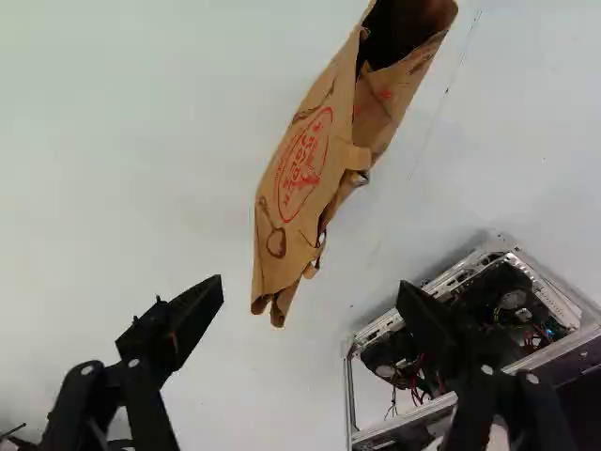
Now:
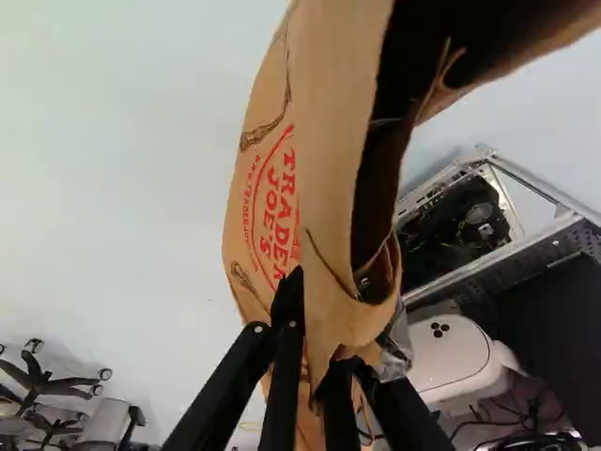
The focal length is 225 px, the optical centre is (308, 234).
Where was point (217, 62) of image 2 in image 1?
hidden
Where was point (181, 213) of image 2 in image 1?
[232, 294]
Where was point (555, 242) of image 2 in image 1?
[583, 354]
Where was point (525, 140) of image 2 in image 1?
[550, 220]
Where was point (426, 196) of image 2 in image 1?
[457, 280]
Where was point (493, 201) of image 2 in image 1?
[526, 287]
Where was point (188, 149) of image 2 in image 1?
[240, 246]
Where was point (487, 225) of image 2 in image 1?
[524, 310]
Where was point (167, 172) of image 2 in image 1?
[223, 263]
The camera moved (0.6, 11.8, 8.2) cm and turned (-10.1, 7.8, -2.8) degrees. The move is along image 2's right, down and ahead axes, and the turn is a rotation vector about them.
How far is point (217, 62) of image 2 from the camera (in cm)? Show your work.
In image 1: hidden, so can't triangulate
Estimated depth ≈ 45.2 cm
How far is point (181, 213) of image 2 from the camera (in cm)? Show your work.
In image 1: (232, 294)
Lens distortion: small
With the camera's turn undone = (232, 294) rotated by (10.1, -7.8, 2.8) degrees = (197, 251)
Shift in y = 251 - 213 = 38 px
Pixels from centre = 251 - 234 = 17 px
Depth = (focal length × move down - pixels from centre × move ahead) / shift = (225 × 11.8 - 17 × 8.2) / 38 = (2655 - 139.4) / 38 = 2515.6 / 38 = 66.2 cm
